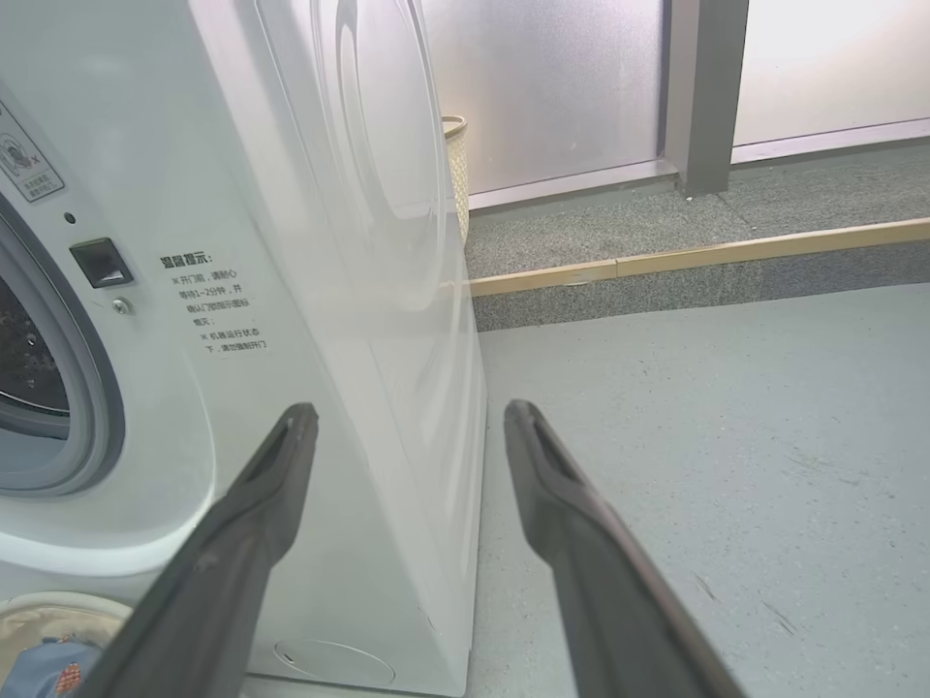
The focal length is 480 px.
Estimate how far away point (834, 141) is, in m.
0.96
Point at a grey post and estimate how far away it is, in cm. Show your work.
Location: (702, 97)
Endpoints: (665, 93), (738, 100)
Apparent span = √((738 - 665)² + (100 - 93)²) = 73 px
Actual span ≈ 13.7 cm
Distance from the camera = focal length · actual span / apparent span = 480 · 13.7 / 73 = 90.1 cm
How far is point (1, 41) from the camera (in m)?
0.15
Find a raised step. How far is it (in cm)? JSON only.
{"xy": [859, 185], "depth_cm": 86.6}
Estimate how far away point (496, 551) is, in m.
0.58
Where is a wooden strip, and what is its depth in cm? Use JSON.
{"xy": [743, 251], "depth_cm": 81.6}
